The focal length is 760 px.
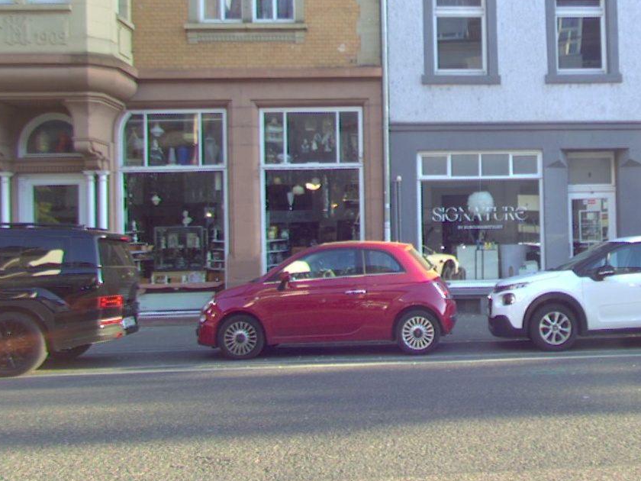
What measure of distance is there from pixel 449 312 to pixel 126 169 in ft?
24.1

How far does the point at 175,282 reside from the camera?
1488 centimetres

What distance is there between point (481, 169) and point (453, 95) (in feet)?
4.77

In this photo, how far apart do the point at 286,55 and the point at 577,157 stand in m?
5.82

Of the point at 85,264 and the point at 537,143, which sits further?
the point at 537,143

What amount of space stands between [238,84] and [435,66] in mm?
3642

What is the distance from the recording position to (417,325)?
32.3 feet

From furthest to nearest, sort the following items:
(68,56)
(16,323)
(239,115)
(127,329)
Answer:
(239,115), (68,56), (127,329), (16,323)

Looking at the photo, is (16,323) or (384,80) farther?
(384,80)

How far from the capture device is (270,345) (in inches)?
400

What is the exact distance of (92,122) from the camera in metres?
14.0

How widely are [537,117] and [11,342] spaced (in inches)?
362

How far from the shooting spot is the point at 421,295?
9.86 m

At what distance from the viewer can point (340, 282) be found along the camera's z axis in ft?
33.0

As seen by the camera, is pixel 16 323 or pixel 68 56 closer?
pixel 16 323

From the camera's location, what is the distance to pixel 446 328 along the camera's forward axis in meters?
9.87

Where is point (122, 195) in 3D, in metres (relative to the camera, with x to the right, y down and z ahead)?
(-3.55, -0.82, 15.06)

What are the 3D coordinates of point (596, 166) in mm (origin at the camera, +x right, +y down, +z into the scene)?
(5362, -1397, 14171)

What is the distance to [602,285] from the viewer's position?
31.0ft

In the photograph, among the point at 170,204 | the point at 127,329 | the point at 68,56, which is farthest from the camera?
the point at 170,204

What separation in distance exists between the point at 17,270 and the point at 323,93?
647 centimetres

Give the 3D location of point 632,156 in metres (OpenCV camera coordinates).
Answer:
(5.86, -1.54, 13.51)

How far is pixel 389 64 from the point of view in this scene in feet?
46.2
